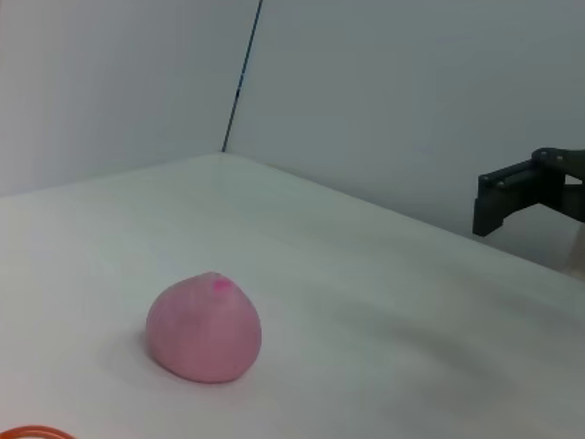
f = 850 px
Which one is farther, camera-wise: the surface at <366, 87> or the surface at <580, 179>?
surface at <366, 87>
What distance is the surface at <366, 372> from the camera at? (Unit: cm) Digits only.
53.2
Camera distance of the surface at <103, 329>? (Unit: cm) Digits only.
49.4
Give the depth of the surface at <376, 313> relative to the camera. (Unit: cm) Digits only.
62.7
